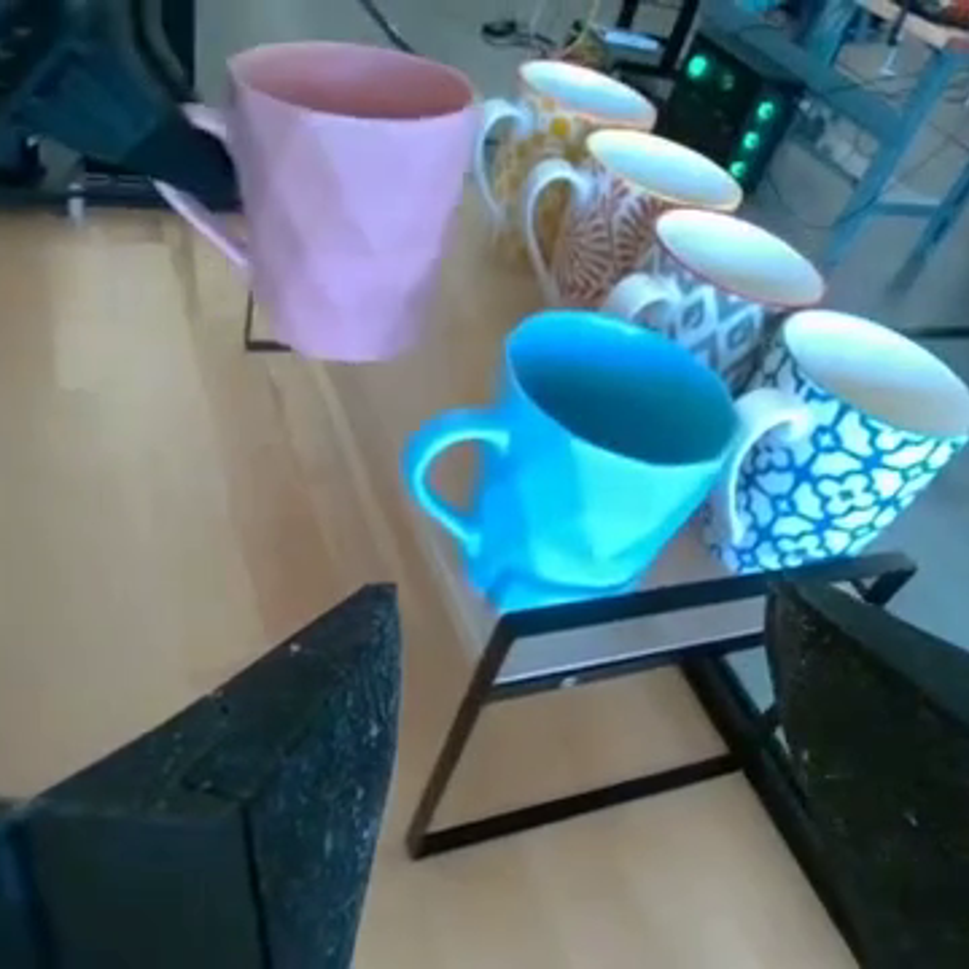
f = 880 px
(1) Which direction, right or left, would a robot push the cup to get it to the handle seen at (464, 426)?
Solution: left
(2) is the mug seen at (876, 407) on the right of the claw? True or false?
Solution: True.
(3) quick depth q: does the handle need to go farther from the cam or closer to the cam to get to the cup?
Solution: farther
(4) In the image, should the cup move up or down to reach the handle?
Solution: down
